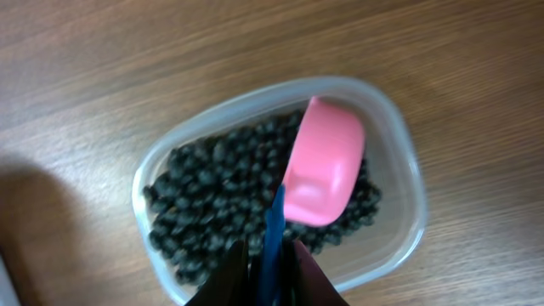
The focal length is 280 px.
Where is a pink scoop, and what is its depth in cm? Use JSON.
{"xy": [324, 166], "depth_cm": 14.9}
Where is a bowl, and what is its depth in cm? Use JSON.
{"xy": [375, 250], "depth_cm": 22.5}
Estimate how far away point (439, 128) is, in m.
0.22
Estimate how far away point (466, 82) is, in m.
0.21
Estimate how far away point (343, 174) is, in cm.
14.9
